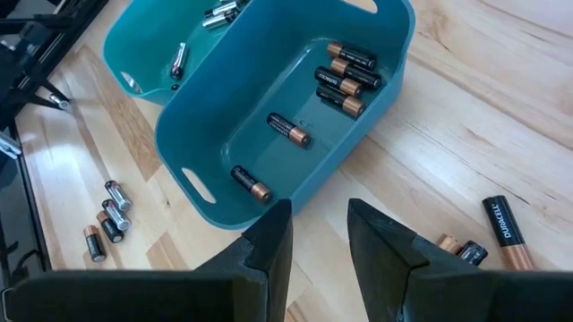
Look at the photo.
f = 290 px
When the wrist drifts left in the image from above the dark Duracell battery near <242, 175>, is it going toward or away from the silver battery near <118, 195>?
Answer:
Toward
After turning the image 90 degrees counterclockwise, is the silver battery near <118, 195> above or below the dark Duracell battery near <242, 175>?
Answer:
Below
